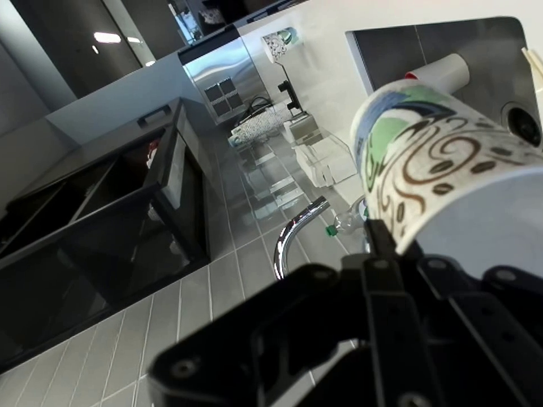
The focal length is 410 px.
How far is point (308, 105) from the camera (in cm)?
182.7
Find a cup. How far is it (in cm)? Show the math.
Location: (281, 40)
Opposite edges: (265, 50), (298, 37)
Span in pixels = √((298 − 265)² + (50 − 37)²) = 35 px
Actual span ≈ 11.5 cm
Distance from the camera = focal length × actual span / span in pixels = 410 × 11.5 / 35 = 134.7 cm
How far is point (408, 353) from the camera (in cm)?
8.2
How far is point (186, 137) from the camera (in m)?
2.61
